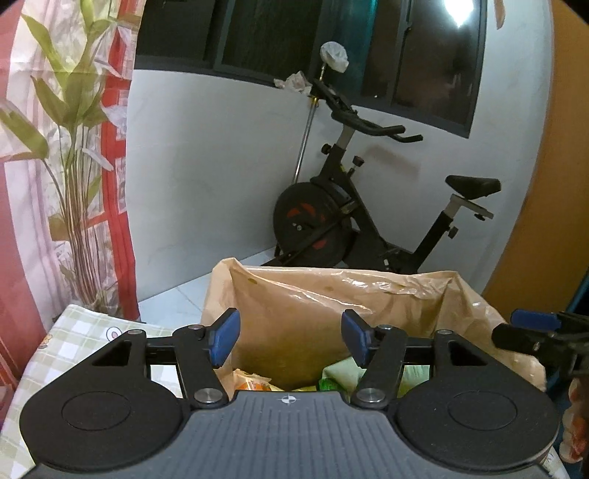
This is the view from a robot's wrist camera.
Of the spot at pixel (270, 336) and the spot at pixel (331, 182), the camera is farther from the spot at pixel (331, 182).
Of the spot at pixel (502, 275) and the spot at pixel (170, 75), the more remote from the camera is the spot at pixel (170, 75).
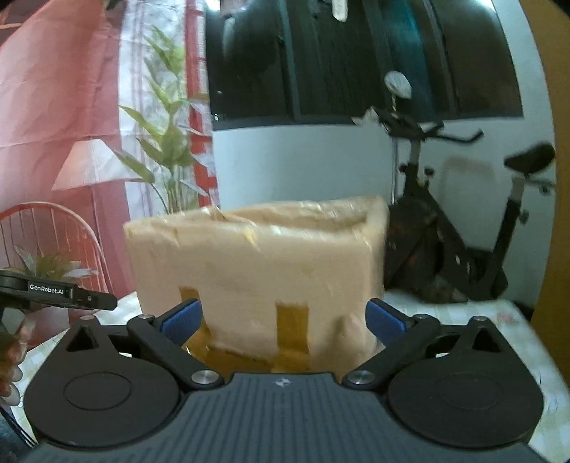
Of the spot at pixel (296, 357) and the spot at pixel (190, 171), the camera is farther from the spot at pixel (190, 171).
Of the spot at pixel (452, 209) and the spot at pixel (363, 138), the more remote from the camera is the spot at pixel (363, 138).
